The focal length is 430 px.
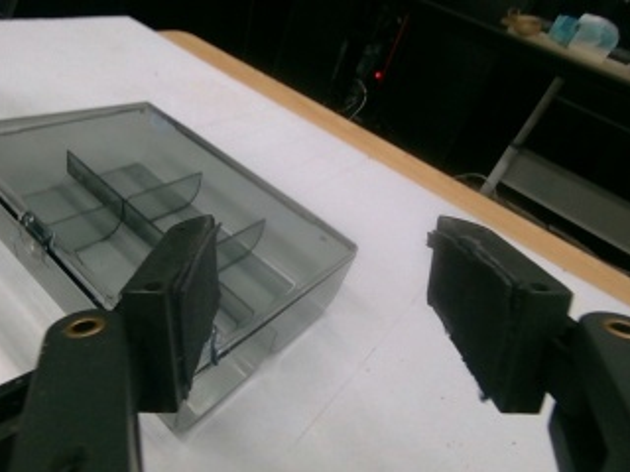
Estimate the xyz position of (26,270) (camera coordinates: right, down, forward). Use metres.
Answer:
(-0.151, 0.018, 0.214)

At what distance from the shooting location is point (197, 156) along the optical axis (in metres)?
0.279

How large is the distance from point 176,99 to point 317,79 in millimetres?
1268

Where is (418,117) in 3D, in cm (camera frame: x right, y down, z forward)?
(42.5, -49.3, 179.4)

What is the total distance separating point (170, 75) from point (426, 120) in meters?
1.454

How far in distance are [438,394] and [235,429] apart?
0.365ft

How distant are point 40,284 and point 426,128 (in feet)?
5.609

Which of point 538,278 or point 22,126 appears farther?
point 22,126

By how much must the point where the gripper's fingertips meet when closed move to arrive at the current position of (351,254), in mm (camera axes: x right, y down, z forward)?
(17, 1, 116)

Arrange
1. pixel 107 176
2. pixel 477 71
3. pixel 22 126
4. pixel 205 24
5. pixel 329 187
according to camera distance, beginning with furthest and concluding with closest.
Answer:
1. pixel 477 71
2. pixel 205 24
3. pixel 329 187
4. pixel 107 176
5. pixel 22 126

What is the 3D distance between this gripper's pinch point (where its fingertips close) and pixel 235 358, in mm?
81

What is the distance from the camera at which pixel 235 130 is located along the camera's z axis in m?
0.401

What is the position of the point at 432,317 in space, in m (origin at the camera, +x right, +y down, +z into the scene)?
(0.075, 0.052, 0.278)

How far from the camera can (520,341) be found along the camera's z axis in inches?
2.99

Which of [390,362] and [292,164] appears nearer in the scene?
[390,362]

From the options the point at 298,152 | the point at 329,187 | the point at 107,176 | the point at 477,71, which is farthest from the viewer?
the point at 477,71

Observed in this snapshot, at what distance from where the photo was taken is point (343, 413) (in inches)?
8.12

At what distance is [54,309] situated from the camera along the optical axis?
20.2 centimetres

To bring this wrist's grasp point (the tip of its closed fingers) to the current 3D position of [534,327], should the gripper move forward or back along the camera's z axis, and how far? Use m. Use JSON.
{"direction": "back", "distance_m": 0.038}

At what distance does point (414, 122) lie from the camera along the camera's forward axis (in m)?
1.812

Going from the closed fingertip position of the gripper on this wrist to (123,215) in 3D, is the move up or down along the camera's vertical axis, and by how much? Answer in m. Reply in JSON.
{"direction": "up", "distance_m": 0.021}

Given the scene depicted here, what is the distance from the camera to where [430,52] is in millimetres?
1708

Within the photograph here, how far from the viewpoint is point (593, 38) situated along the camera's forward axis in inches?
40.46

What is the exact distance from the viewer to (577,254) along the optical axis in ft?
1.440

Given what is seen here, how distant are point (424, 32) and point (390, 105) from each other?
32.7cm

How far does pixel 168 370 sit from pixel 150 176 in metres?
0.261

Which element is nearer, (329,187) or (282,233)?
(282,233)
